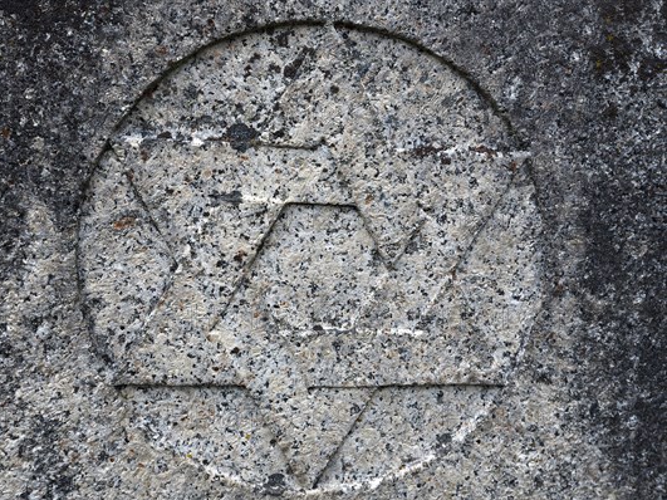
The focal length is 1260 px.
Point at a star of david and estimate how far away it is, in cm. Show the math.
Location: (312, 264)
Edge pixels: (131, 196), (515, 347)
Apparent size = √((515 - 131)² + (347 - 196)²) = 413 px
Real size ≈ 17.7 cm
Distance from the camera = focal length × real size / apparent size = 1260 × 17.7 / 413 = 54.0 cm
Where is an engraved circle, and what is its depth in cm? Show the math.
Location: (312, 259)
Edge pixels: (225, 474), (398, 40)
Apparent size = √((398 - 225)² + (474 - 40)²) = 467 px
Real size ≈ 20.0 cm
Distance from the camera = focal length × real size / apparent size = 1260 × 20.0 / 467 = 54.0 cm
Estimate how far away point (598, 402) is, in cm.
57.1
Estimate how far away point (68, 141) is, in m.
0.52
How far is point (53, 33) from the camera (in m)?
0.51
